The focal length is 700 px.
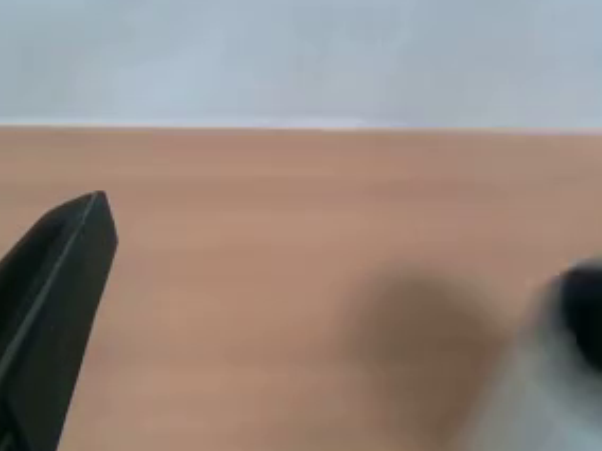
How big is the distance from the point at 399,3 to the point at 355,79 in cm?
11.5

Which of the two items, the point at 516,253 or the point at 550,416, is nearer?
the point at 550,416

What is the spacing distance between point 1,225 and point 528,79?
0.672m

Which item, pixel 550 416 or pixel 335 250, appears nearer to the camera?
pixel 550 416

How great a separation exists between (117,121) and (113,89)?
3.9cm

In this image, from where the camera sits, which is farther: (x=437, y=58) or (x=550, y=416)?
(x=437, y=58)

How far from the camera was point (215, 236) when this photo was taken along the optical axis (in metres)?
0.749

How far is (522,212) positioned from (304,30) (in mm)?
347

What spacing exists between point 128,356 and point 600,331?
0.395m

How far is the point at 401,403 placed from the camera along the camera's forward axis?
62.7 centimetres

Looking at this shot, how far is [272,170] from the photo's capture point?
84.2 centimetres

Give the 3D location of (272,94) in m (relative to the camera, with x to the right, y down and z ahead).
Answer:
(-0.035, -0.167, 0.890)

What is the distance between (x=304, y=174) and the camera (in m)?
0.848

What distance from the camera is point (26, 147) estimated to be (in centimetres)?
80.7

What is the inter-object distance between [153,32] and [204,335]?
369mm

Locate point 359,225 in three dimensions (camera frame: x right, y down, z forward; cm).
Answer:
(6.8, 0.0, 79.5)

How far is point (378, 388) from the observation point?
635mm

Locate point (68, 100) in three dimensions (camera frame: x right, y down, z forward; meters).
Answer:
(-0.282, -0.153, 0.858)

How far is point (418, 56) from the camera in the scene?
34.38 inches

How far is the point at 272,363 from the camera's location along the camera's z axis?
0.640 meters

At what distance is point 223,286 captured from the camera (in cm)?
69.8
